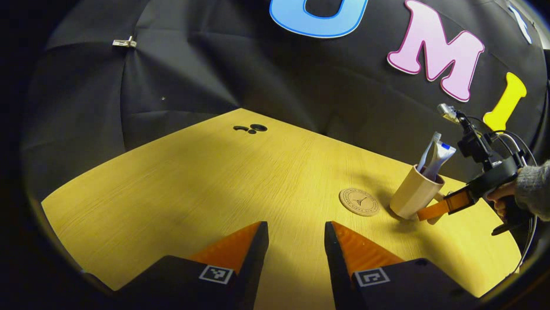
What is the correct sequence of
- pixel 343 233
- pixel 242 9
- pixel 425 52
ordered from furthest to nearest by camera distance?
1. pixel 242 9
2. pixel 425 52
3. pixel 343 233

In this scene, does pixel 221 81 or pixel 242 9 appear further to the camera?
pixel 221 81

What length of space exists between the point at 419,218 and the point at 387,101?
1.350 feet

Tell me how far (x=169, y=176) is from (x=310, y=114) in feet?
1.559

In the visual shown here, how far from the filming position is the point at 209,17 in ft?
1.493

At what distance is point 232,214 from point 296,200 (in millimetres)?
116

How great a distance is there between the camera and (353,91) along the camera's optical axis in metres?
0.509

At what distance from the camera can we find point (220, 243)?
114 mm

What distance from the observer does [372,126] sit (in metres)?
0.555

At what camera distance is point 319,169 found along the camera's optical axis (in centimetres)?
43.0

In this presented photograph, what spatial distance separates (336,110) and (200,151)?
1.403 ft

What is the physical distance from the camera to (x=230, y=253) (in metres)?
0.102

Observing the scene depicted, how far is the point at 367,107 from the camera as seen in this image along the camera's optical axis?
0.524 m

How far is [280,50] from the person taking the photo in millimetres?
498

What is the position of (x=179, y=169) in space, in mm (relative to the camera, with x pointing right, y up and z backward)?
(-178, -32, -317)

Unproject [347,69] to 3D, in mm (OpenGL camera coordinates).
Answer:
(210, 286, -475)

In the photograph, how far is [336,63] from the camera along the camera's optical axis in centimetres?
47.5

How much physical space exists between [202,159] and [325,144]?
0.371 metres

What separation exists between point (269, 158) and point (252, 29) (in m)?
0.460

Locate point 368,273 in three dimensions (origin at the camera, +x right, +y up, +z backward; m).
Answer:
(0.043, -0.068, -0.068)

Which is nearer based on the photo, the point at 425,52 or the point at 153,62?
the point at 425,52

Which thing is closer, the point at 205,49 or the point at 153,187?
the point at 153,187

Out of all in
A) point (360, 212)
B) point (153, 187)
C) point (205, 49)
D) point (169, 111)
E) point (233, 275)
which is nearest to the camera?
point (233, 275)
